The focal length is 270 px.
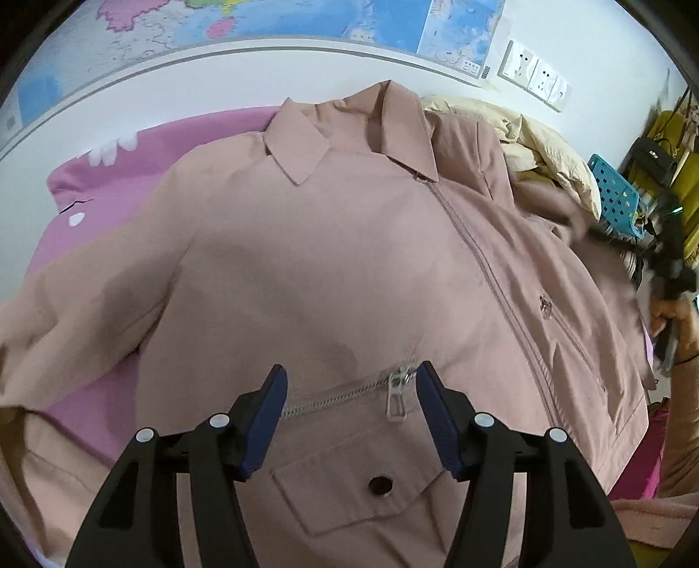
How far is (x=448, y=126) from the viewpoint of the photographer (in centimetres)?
26.1

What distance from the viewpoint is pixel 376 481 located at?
0.125m

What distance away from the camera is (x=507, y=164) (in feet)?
0.996

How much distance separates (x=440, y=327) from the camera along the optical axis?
188mm

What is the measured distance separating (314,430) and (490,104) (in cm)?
46.8

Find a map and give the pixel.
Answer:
(305, 17)

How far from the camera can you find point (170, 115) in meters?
0.235

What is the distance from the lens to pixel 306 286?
0.604ft

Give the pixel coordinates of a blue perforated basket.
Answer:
(616, 196)

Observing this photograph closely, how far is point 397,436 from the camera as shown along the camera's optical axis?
141mm

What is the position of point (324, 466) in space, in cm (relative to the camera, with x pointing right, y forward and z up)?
(-1.4, 12.7, -9.0)

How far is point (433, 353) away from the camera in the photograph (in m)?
0.176

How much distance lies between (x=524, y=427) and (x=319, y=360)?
160 millimetres

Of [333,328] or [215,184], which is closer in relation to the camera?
[333,328]

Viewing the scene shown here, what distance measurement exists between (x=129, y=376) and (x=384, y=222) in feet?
0.792

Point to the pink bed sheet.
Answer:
(109,184)

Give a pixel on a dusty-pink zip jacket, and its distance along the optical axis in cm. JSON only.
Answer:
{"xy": [349, 261], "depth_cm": 20.1}

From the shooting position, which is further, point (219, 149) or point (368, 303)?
point (219, 149)

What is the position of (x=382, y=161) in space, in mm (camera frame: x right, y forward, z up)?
(38, 291, 170)

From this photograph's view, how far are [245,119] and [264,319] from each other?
0.300 meters

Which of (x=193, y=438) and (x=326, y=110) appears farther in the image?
(x=326, y=110)
